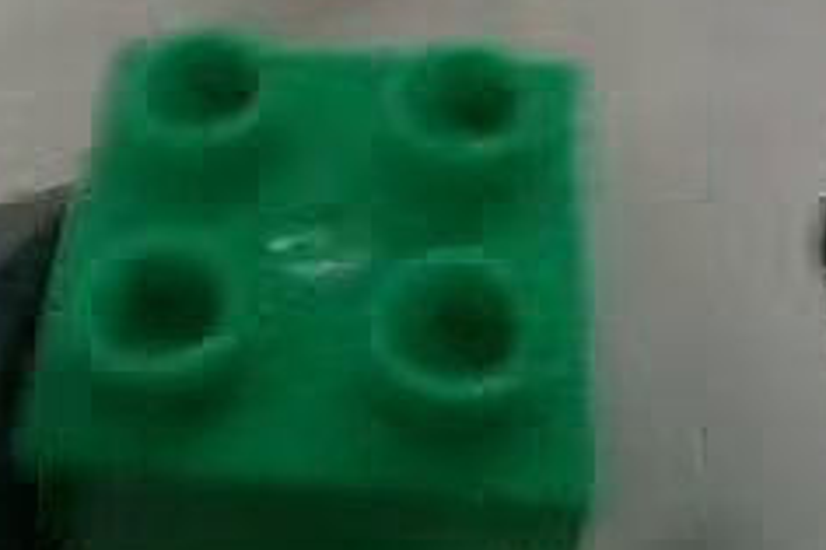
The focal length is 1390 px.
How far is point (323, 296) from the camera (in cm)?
7.9
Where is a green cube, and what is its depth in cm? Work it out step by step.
Location: (313, 443)
Endpoints: (40, 347), (591, 392)
Span in pixels = sqrt((591 - 40)**2 + (392 - 347)**2) = 553 px
Actual span ~ 3.0 cm
Distance = focal length * actual span / span in pixels = 1390 * 3.0 / 553 = 7.5 cm
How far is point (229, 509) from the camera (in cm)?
7.5
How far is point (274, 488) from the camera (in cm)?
7.2
